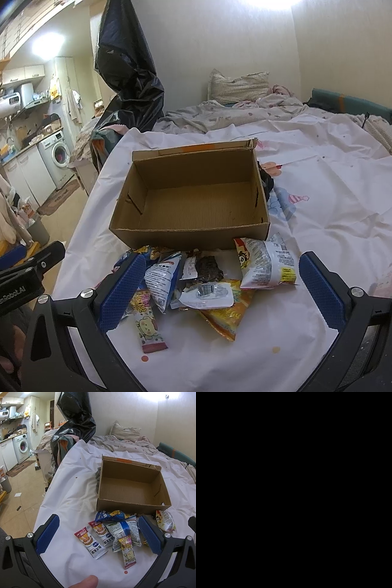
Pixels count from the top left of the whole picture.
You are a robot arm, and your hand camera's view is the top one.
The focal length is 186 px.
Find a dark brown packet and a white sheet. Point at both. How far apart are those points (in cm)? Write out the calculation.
Dark brown packet: at (209, 267), depth ≈ 28.8 cm
White sheet: at (336, 211), depth ≈ 36.1 cm
Offset across the image ≈ 28.8 cm
Depth offset = 36.1 - 28.8 = 7.3 cm
Straight-line distance = sqrt(offset across the image^2 + depth offset^2) = sqrt(28.8^2 + 7.3^2) = 29.7 cm
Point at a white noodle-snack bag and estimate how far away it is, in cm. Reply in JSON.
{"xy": [266, 262], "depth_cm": 24.6}
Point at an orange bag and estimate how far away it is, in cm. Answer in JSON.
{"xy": [227, 314], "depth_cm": 20.6}
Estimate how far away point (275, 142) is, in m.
0.67
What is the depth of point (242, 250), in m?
0.29
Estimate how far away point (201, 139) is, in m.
0.91
